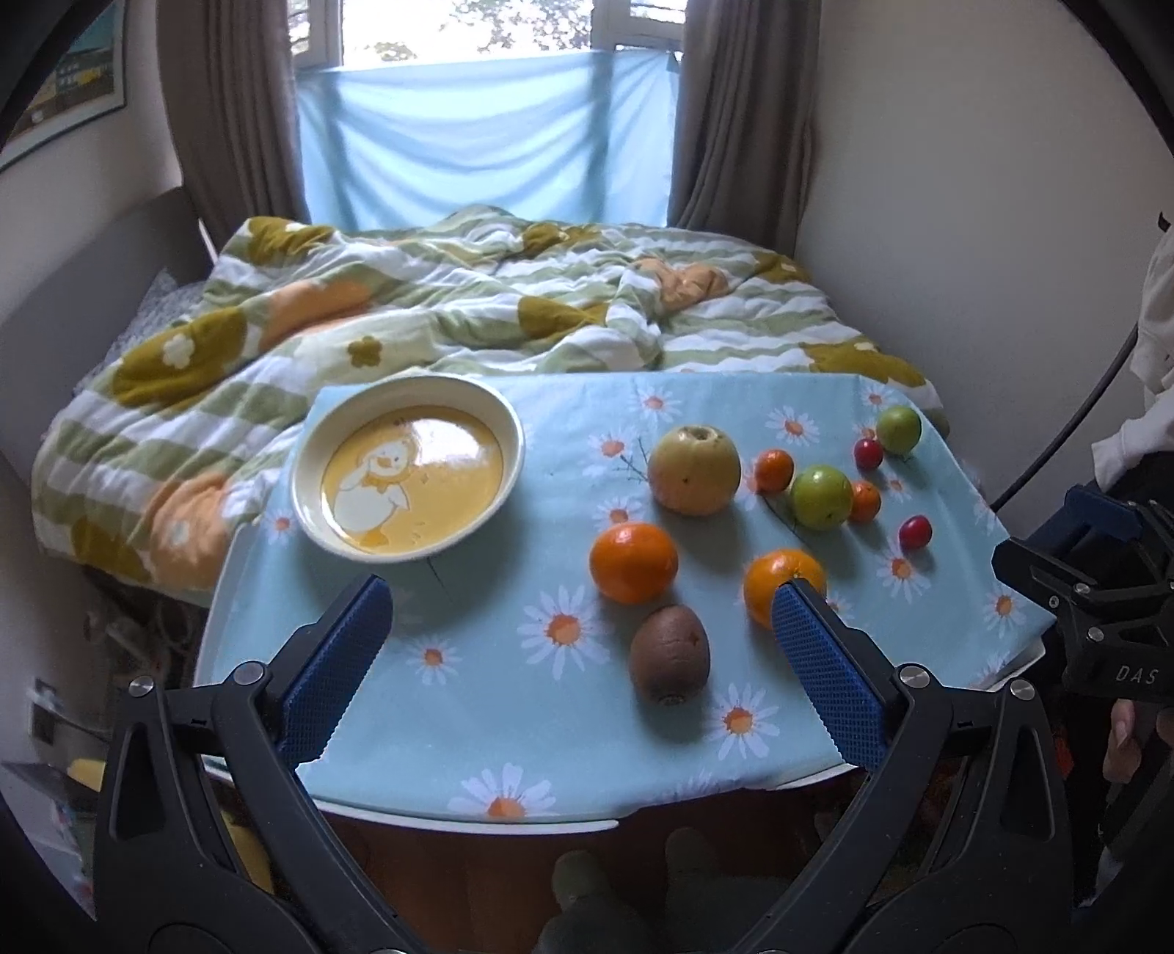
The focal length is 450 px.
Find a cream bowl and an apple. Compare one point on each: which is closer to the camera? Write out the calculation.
Cream bowl: at (405, 392), depth ≈ 40.5 cm
Apple: at (695, 468), depth ≈ 31.6 cm
Compare the depths: 31.6 < 40.5
Closer: apple
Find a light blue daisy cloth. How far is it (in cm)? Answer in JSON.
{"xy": [499, 707], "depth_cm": 24.3}
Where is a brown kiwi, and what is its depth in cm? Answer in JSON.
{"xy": [670, 643], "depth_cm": 24.1}
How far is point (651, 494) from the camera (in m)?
0.36
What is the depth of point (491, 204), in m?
1.40
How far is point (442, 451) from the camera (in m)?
0.38
